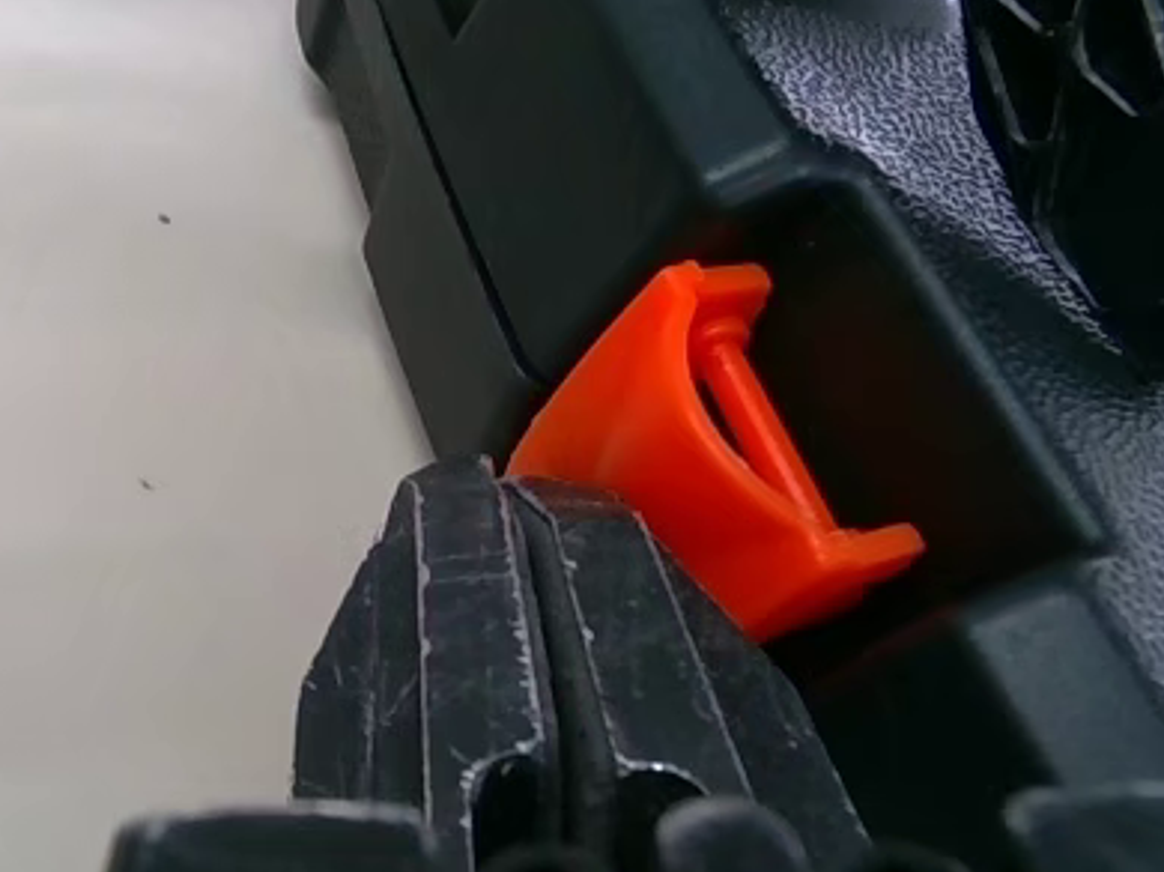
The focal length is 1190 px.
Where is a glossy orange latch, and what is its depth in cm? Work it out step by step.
Position in the image: (726, 497)
Endpoints: (597, 344), (915, 561)
Size in pixels = √((915 − 597)² + (561 − 344)²) = 385 px
True size ≈ 3.1 cm
Distance = focal length × true size / size in pixels = 1190 × 3.1 / 385 = 9.6 cm
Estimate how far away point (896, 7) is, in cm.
11.4
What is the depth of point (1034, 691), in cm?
8.2
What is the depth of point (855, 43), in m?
0.11
